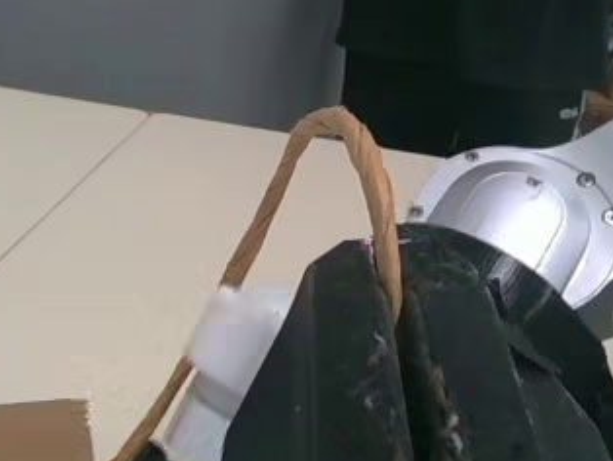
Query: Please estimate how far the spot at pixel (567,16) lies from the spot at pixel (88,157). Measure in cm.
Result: Just about 58.2 cm.
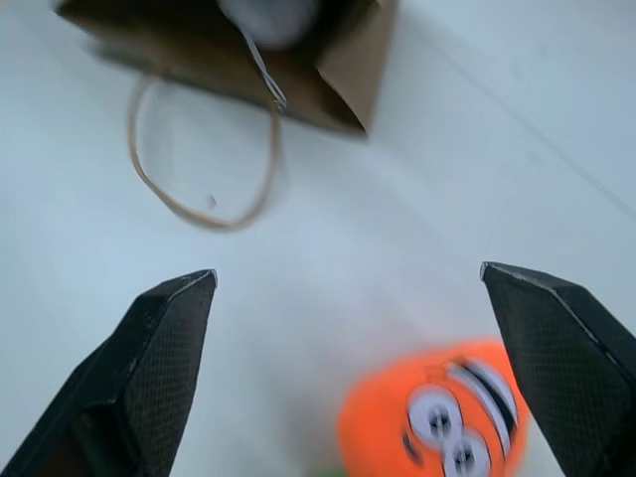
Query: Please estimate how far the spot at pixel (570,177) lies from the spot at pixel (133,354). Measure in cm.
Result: Just about 31.6 cm.
